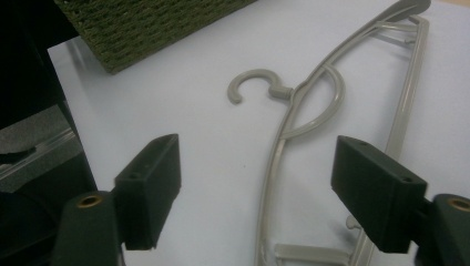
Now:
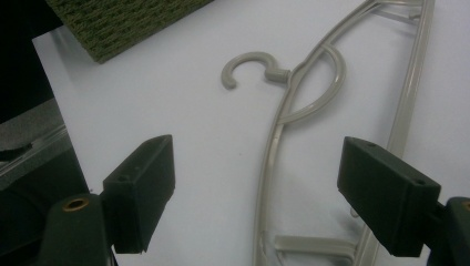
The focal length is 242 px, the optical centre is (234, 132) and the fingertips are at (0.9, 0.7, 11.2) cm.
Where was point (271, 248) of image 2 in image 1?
[271, 256]
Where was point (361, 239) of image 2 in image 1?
[356, 249]
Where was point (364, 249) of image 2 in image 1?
[357, 258]
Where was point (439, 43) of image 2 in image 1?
[432, 67]
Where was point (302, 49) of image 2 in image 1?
[304, 68]
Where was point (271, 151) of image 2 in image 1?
[273, 164]
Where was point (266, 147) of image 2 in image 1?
[269, 161]
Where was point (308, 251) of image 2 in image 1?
[306, 259]
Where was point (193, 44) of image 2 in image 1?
[201, 60]
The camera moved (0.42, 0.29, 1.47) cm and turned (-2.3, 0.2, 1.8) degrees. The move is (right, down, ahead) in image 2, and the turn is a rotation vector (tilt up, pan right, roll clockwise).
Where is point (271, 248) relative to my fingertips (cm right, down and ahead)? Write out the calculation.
Match in image 1: (271, 256)
Lens distortion: small
Without the rotation = (271, 256) rotated by (2.3, -0.2, -1.8) degrees = (273, 243)
Disparity in y = 243 - 248 = -5 px, too small to triangulate
Depth ≈ 16.8 cm
Right of the camera = (x - centre x) × depth / focal length = (271 - 234) × 16.8 / 242 = 2.6 cm
Down from the camera = (y - centre y) × depth / focal length = (248 - 132) × 16.8 / 242 = 8.1 cm
Offset = (right, down, depth) - fingertips = (2.6, 8.1, 16.8) - (0.9, 0.7, 11.2) = (1.7, 7.4, 5.6) cm
If I closed now, would that point be between the fingertips? no
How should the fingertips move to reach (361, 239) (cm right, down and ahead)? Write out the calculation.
Match in image 1: (356, 249)
Lens distortion: small
Without the rotation = (356, 249) rotated by (2.3, -0.2, -1.8) degrees = (356, 233)
Disparity in y = 233 - 239 = -6 px, too small to triangulate
Depth ≈ 15.3 cm
Right of the camera = (x - centre x) × depth / focal length = (361 - 234) × 15.3 / 242 = 8.0 cm
Down from the camera = (y - centre y) × depth / focal length = (239 - 132) × 15.3 / 242 = 6.8 cm
Offset = (right, down, depth) - fingertips = (8.0, 6.8, 15.3) - (0.9, 0.7, 11.2) = (7.1, 6.1, 4.1) cm
If I closed now, would that point be between the fingertips? no
